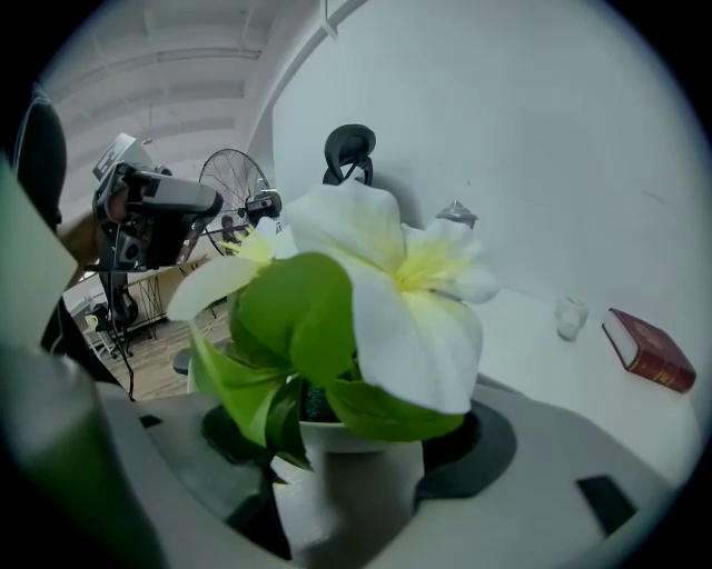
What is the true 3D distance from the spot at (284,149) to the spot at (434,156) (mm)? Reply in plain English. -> I get 1254 millimetres.
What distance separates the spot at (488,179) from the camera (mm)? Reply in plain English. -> 296 millimetres.
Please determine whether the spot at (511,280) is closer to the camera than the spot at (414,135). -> Yes
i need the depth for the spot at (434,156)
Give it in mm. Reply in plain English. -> Roughly 373 millimetres.
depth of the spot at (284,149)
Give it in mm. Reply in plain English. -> 1038 millimetres from the camera.
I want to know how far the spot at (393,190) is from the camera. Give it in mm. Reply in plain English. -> Close to 514 millimetres.
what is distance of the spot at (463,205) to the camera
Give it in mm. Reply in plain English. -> About 366 millimetres.
